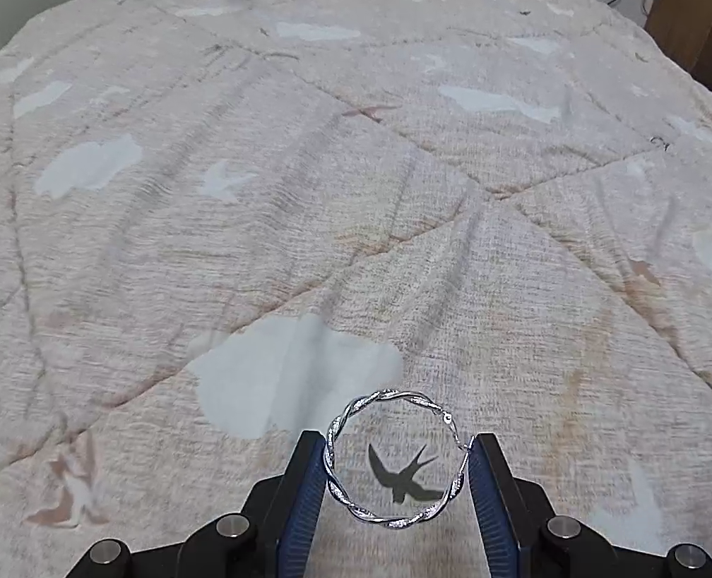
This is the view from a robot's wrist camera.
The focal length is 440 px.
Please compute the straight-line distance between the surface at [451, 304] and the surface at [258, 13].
0.597m
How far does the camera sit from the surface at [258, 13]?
0.565m
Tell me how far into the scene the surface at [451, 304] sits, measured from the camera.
0.214m
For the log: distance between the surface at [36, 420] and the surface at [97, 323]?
0.061m
